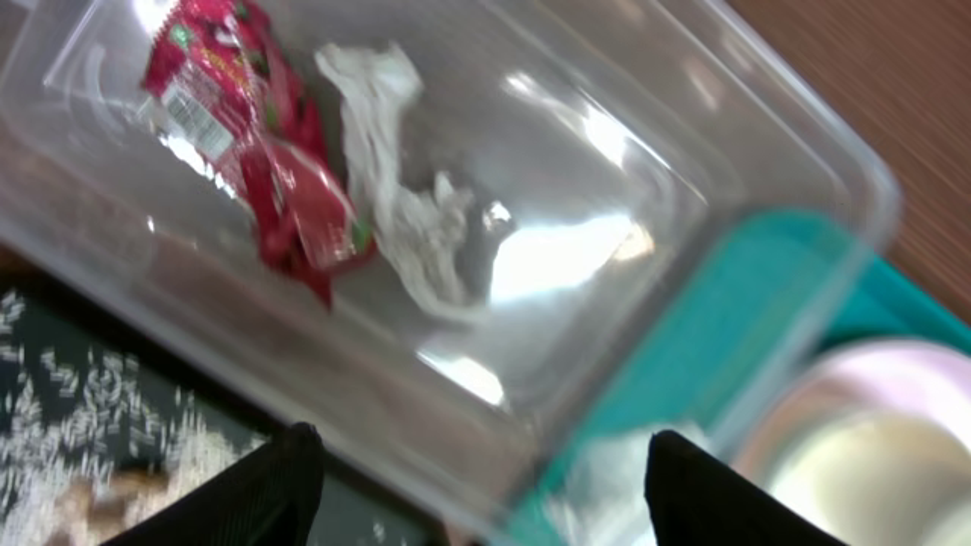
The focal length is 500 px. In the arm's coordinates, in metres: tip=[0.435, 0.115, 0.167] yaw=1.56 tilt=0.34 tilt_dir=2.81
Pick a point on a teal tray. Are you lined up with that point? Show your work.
Teal tray: at (703, 355)
Spot straight below the gripper: (451, 302)
Error right in the picture ~ 0.140 m
Error up in the picture ~ -0.033 m
Picture right, in the arm's axes = (cos(yaw), sin(yaw)) = (cos(1.56), sin(1.56)) = (0.011, 1.000)
Picture up, in the arm's axes = (-sin(yaw), cos(yaw)) = (-1.000, 0.011)
Move = error right * picture right + error up * picture up = 0.140 * (0.011, 1.000) + (-0.033) * (-1.000, 0.011) = (0.035, 0.140) m
Goal = tip + move = (0.435, 0.115) + (0.035, 0.140) = (0.470, 0.255) m
Distance to move = sqrt(0.035**2 + 0.140**2) = 0.144 m
Lined up (within 0.02 m)? 0.144 >= 0.02, so no
